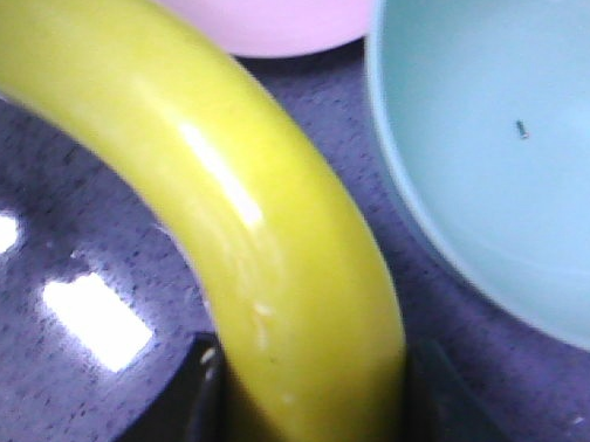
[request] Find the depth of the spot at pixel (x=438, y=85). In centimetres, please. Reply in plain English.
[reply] Seen from the camera, the spot at pixel (x=438, y=85) lies at a depth of 25.9 cm.
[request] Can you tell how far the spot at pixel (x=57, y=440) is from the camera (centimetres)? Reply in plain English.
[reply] Along the camera's viewing axis, the spot at pixel (x=57, y=440) is 24.4 cm out.
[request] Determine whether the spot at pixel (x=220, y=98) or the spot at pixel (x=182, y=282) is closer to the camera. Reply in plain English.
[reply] Between the spot at pixel (x=220, y=98) and the spot at pixel (x=182, y=282), the one more in the foreground is the spot at pixel (x=220, y=98).
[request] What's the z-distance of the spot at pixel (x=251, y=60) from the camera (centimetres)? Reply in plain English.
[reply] The camera sees the spot at pixel (x=251, y=60) at a depth of 27.9 cm.
